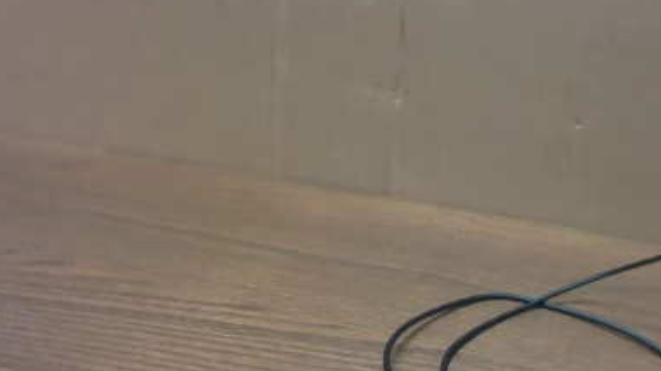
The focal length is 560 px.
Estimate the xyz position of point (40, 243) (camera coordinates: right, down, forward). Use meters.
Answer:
(-0.256, 0.053, 0.537)

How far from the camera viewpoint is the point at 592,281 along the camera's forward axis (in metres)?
0.491

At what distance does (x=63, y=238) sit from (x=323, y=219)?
243 millimetres

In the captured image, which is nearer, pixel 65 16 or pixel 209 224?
pixel 209 224

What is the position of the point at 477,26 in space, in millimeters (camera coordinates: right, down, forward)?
(153, -163, 573)

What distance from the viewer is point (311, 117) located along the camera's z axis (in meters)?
0.670

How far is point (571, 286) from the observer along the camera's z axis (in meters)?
0.479

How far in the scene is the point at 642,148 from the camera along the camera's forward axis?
1.798 feet

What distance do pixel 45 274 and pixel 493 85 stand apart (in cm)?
45.2

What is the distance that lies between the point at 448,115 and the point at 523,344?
28.5 centimetres

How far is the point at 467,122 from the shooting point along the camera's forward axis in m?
0.606

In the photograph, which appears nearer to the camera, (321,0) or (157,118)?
(321,0)

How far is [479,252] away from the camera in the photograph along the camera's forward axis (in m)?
0.539

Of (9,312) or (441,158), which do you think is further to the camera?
(441,158)

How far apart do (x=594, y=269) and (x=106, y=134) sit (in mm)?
619

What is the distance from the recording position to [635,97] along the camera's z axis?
0.537 m

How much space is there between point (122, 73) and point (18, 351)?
0.423 metres

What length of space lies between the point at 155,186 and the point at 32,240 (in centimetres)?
15.3

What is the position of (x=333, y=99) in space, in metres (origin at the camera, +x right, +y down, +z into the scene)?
(0.007, -0.097, 0.653)

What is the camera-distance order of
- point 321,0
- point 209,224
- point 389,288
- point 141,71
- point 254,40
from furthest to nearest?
point 141,71 → point 254,40 → point 321,0 → point 209,224 → point 389,288

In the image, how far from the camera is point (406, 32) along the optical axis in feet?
1.970

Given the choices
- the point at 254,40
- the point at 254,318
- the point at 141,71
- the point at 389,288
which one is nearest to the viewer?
the point at 254,318

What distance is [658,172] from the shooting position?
1.801 ft
